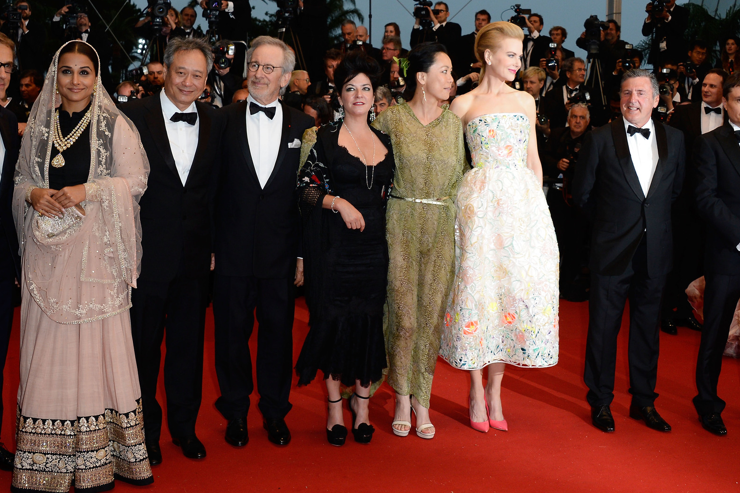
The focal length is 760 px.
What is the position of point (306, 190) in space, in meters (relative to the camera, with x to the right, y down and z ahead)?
(-0.28, -0.25, 3.39)

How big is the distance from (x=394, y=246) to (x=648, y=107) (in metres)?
1.44

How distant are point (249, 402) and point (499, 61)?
6.61 feet

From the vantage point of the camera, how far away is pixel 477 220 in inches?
141

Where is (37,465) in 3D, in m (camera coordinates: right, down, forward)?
(-1.25, 0.83, 2.85)

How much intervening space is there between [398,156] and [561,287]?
3.93 m

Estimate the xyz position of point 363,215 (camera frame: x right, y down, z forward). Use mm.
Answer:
(-29, -138, 3434)

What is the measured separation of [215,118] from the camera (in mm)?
3354

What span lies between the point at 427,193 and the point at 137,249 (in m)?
1.34

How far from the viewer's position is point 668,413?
4.05 m

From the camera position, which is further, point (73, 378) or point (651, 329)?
point (651, 329)

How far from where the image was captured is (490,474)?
3.23m

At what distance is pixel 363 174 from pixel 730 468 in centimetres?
205

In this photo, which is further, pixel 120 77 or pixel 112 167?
pixel 120 77

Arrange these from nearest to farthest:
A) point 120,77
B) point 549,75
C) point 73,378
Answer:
point 73,378
point 549,75
point 120,77

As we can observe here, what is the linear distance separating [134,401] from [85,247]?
0.64 m

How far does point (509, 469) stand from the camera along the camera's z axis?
330 cm

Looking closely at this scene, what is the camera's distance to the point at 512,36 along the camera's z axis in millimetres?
3642

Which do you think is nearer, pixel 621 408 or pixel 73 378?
pixel 73 378

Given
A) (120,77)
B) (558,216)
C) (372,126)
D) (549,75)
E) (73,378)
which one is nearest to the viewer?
(73,378)

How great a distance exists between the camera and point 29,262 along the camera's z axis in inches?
112

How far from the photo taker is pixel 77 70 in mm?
2857

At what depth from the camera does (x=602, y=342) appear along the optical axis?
3882 mm
